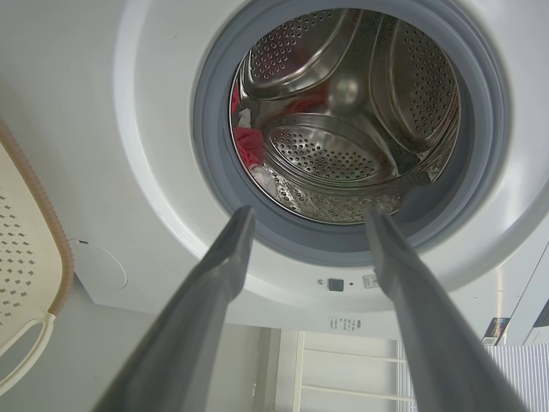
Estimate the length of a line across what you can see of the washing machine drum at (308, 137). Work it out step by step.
True size: about 33.8 cm
Endpoints: (195, 137), (504, 137)
Size in the image = 504 - 195 = 309 px
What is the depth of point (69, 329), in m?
0.487
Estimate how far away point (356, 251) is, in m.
0.385
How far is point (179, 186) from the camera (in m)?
0.371
